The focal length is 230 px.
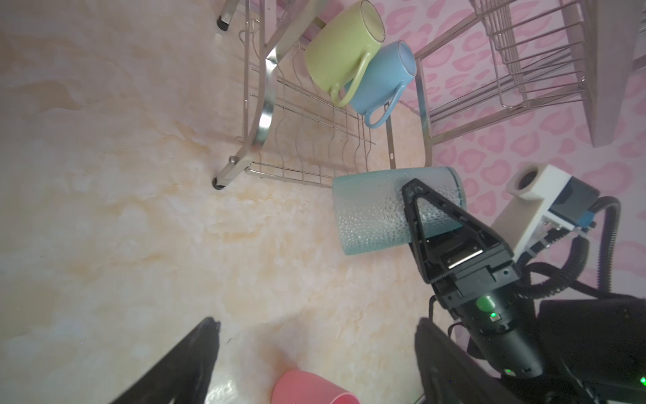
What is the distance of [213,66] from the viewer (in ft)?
1.045

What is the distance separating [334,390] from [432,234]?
0.657ft

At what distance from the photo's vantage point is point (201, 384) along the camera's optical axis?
0.269 ft

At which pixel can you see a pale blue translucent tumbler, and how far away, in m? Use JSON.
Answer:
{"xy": [370, 213], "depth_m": 0.206}

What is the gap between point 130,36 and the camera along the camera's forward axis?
26.1cm

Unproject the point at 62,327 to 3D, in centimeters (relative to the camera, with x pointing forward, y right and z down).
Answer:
(19.5, -21.8, 10.2)

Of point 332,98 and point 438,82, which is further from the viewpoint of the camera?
point 438,82

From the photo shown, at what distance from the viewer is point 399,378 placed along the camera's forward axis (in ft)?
1.558

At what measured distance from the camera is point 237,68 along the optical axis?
342mm

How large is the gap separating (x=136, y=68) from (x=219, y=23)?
138mm

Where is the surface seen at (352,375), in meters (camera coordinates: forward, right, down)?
(0.396, 0.068, 0.286)

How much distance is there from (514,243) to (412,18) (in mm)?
465

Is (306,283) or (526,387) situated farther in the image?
(306,283)

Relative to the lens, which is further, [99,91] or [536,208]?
[99,91]

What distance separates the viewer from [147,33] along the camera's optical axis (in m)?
0.272

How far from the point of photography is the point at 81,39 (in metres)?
0.233

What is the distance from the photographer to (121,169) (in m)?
0.237

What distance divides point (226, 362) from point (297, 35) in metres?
0.328
